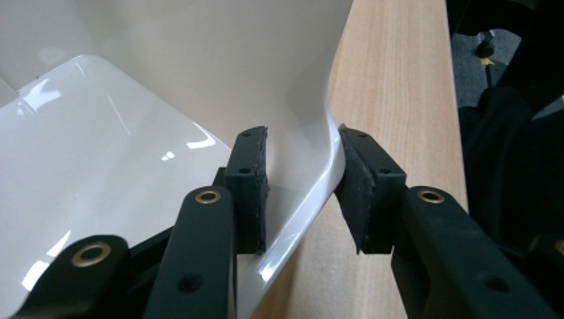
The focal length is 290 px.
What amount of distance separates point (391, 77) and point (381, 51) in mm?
26

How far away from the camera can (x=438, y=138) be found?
17.9 cm

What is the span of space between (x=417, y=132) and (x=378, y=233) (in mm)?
119

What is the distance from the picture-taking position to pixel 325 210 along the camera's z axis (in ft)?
0.48

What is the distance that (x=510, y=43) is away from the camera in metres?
1.27

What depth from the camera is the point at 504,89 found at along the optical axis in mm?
308

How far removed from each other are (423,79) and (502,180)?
102 millimetres

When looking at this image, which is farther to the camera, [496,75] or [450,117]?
[496,75]

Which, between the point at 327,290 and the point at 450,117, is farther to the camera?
the point at 450,117

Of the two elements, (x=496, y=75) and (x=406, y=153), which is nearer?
(x=406, y=153)

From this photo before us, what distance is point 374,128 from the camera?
17.8 centimetres

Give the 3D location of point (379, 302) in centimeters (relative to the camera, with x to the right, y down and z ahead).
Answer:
(4.4, 6.4, 12.9)

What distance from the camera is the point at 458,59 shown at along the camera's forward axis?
1230 millimetres

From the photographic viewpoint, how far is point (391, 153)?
17.0 cm

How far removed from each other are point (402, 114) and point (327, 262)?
10.8cm

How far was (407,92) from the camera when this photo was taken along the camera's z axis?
19.6cm

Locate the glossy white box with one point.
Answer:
(132, 133)

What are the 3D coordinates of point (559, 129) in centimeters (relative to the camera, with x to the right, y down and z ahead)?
(21.1, -2.3, 21.8)
